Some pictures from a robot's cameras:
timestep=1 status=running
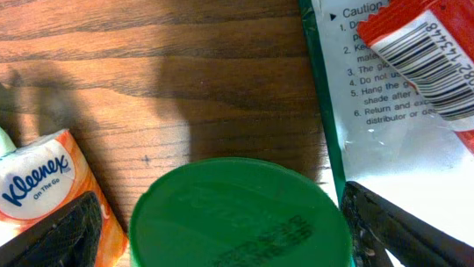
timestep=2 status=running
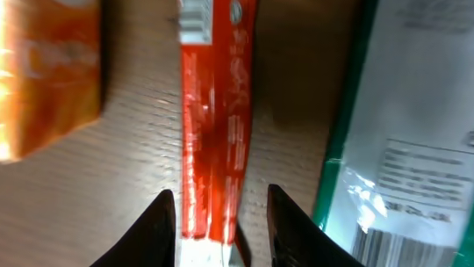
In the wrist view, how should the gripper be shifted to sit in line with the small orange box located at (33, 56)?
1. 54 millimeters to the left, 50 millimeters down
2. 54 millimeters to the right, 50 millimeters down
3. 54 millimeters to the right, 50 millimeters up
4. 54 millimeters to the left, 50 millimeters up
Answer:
4
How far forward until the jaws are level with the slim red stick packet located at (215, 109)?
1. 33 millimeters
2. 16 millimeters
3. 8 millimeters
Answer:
1
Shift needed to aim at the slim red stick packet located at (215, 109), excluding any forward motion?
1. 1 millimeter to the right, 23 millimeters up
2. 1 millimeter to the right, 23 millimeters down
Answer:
1
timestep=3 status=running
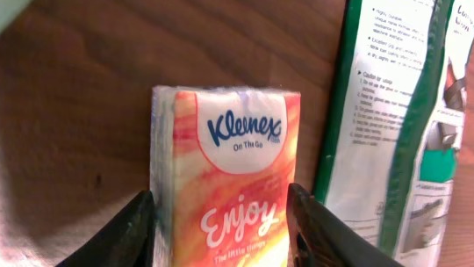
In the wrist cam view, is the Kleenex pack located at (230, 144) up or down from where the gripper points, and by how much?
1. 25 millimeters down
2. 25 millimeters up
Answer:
2
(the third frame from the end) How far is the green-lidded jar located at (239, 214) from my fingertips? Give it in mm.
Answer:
19 millimeters
